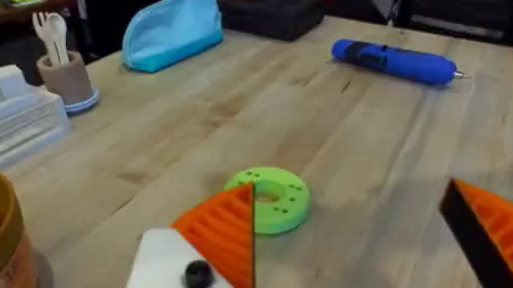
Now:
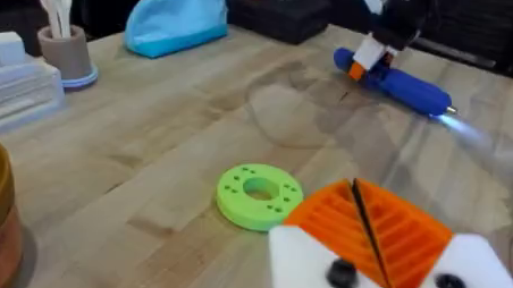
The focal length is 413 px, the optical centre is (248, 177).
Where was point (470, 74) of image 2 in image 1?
[474, 49]
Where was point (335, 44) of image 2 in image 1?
[332, 36]
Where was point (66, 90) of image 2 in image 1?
[69, 114]
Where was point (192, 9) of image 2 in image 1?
[185, 19]
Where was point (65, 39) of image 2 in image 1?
[63, 65]
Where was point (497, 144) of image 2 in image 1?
[507, 118]
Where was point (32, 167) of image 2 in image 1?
[43, 194]
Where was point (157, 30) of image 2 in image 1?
[152, 44]
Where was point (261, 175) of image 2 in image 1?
[266, 177]
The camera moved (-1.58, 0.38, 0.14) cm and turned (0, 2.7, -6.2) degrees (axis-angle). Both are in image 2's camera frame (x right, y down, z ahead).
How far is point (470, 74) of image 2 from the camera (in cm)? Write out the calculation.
Same point in image 1: (474, 49)
Lens distortion: small
Corrected for the turn = (474, 49) rotated by (0, -2.7, 6.2) degrees = (461, 76)
Parallax in x = 461 - 470 = -9 px, too small to triangulate
Depth by eye ~ 82.2 cm
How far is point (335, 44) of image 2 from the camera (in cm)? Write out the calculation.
Same point in image 1: (332, 36)
Lens distortion: small
Corrected for the turn = (332, 36) rotated by (0, -2.7, 6.2) degrees = (326, 46)
Parallax in x = 326 - 335 = -9 px, too small to triangulate
Depth by eye ~ 85.7 cm
